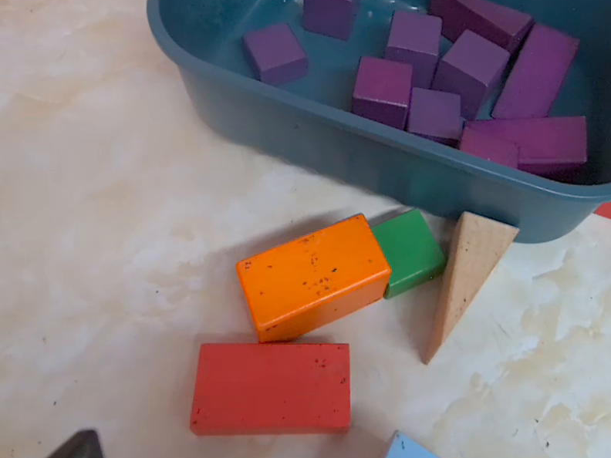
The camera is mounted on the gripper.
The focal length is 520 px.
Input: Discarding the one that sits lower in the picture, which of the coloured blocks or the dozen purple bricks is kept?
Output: the dozen purple bricks
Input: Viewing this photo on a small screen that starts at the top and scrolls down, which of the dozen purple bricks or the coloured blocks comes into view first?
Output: the dozen purple bricks
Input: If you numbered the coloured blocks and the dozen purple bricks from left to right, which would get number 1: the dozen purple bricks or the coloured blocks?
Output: the coloured blocks
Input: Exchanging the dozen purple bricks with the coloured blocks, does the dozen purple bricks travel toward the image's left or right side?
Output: left
